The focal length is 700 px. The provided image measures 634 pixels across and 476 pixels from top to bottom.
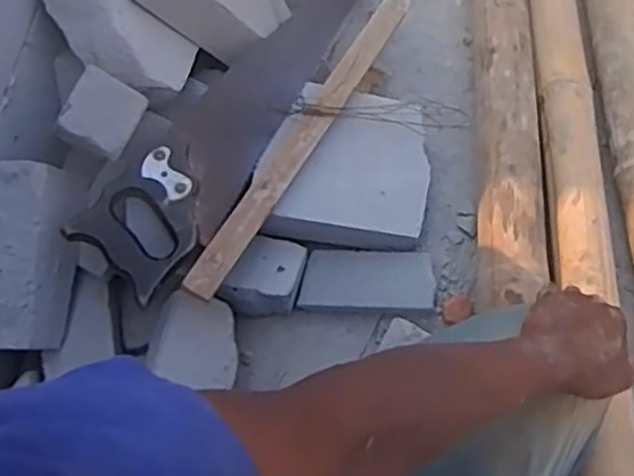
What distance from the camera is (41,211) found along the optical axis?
803 millimetres

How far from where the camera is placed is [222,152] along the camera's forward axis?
0.865m

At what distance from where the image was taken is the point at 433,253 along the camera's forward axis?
37.02 inches

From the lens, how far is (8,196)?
0.807 meters

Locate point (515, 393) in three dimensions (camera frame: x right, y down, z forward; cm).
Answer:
(14.1, 10.7, 49.9)

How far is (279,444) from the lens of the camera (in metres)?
0.355

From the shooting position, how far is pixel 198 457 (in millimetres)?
312

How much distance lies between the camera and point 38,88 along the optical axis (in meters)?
0.901

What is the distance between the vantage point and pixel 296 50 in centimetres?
92.6

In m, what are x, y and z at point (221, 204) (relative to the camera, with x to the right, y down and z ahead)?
(-0.109, -0.045, 0.847)

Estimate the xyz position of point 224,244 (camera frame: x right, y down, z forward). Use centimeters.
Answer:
(-9.9, 0.2, 81.0)

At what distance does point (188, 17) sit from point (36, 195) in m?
0.288

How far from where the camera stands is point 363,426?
15.59 inches

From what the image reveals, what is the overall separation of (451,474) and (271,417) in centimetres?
24.1
